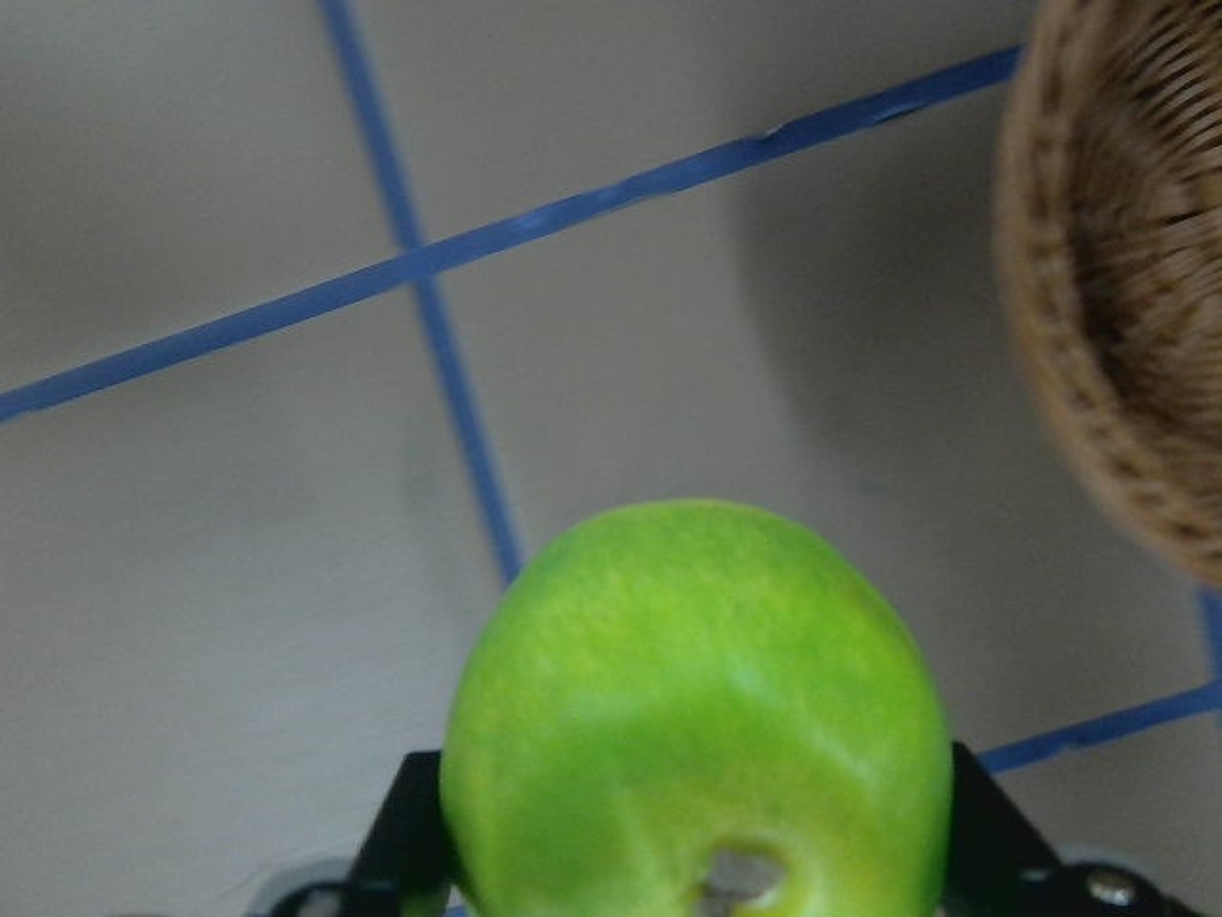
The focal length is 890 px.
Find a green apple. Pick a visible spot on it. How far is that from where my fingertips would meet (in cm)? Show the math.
Where the fingertips would meet: pixel (680, 778), depth ≈ 16.0 cm
Green apple: pixel (697, 725), depth ≈ 12.3 cm
Forward = object depth − fingertip depth = 12.3 − 16.0 = -3.7 cm
Right of the fingertips ≈ 0.0 cm
Down from the fingertips ≈ -2.1 cm
Total distance = √(forward² + right² + down²) = √((-3.7)² + 0.0² + (-2.1)²) = 4.3 cm
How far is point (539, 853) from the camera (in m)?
0.12
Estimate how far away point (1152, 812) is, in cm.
33.2
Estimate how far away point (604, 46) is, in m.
0.29
